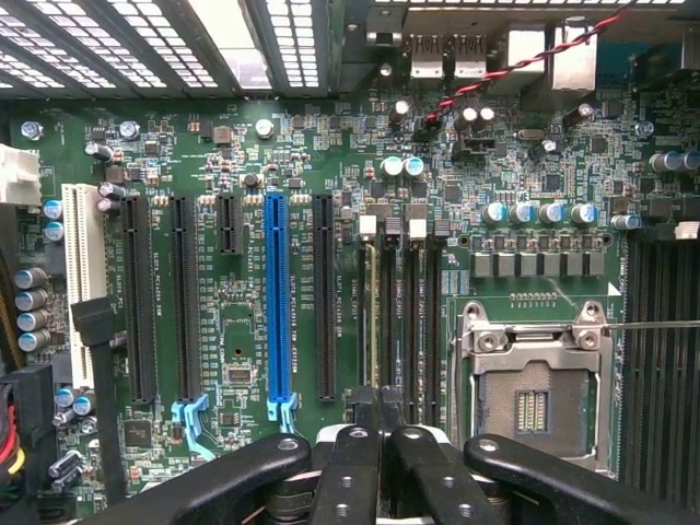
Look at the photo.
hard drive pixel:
Not found.
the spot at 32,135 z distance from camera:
185 millimetres.
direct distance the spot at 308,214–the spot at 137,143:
82 millimetres.
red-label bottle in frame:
No.
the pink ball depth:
Pink ball not found.
